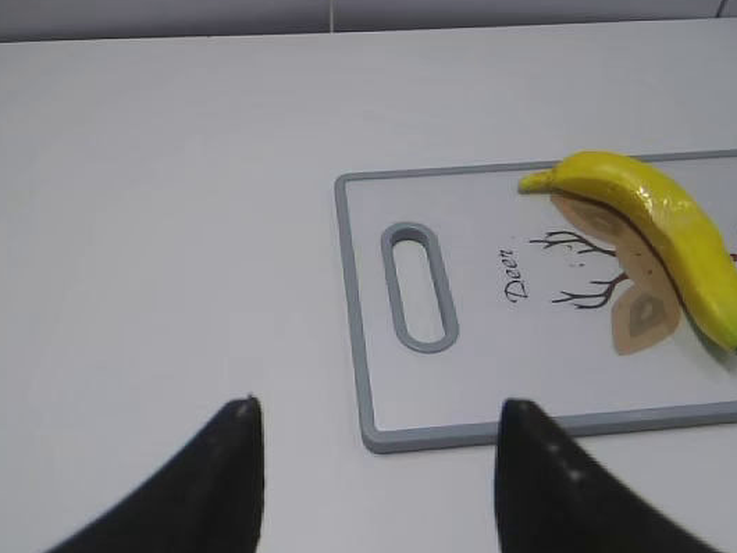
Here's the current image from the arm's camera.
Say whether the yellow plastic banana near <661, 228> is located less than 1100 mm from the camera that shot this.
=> yes
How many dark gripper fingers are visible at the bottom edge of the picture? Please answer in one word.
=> Two
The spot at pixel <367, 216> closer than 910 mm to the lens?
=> yes
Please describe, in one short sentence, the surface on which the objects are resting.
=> The objects are resting on a plain, smooth, white surface.
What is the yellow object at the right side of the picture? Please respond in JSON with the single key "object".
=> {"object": "banana"}
